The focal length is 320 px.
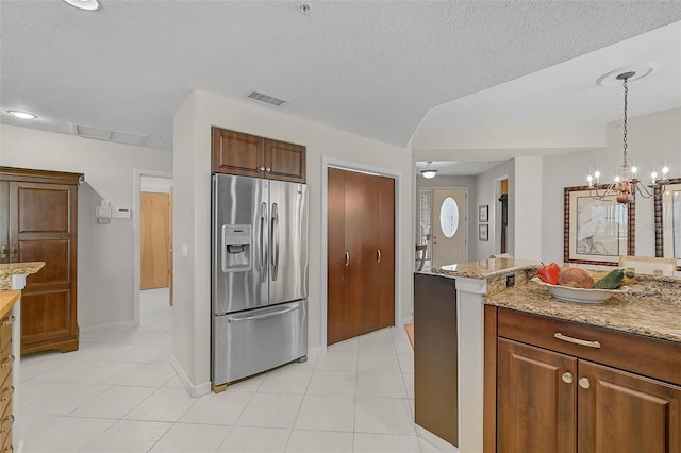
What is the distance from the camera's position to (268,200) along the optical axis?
2.76 meters

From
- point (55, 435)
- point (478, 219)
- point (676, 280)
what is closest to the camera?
point (676, 280)

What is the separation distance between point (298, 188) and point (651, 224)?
14.1 ft

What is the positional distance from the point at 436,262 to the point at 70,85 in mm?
7503

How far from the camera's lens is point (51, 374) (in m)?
2.78

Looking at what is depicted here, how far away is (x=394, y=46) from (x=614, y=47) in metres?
1.94

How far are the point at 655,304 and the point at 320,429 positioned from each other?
6.64 ft

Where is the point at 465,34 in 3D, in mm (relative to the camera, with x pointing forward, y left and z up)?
(1729, -684, 1051)

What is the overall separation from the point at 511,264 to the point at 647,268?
6.33 ft

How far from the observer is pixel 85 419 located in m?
2.14

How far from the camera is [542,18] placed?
1.59 meters

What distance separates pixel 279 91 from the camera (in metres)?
2.47

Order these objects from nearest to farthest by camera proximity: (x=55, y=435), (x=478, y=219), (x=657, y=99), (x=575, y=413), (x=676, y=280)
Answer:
(x=575, y=413)
(x=676, y=280)
(x=55, y=435)
(x=657, y=99)
(x=478, y=219)

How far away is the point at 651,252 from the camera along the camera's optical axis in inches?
152

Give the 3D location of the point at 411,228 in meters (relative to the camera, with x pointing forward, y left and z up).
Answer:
(4.39, -0.98, -0.02)

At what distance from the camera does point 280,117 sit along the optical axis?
2928 mm

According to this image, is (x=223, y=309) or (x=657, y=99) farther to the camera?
(x=657, y=99)

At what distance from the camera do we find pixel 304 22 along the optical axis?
5.37 feet

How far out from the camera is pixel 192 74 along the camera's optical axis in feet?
7.25

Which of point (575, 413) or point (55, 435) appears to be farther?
point (55, 435)

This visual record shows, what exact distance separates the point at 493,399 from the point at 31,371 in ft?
12.4

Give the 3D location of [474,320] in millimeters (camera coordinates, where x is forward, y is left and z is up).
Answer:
(1682, -710, -501)

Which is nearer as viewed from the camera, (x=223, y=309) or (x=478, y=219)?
(x=223, y=309)
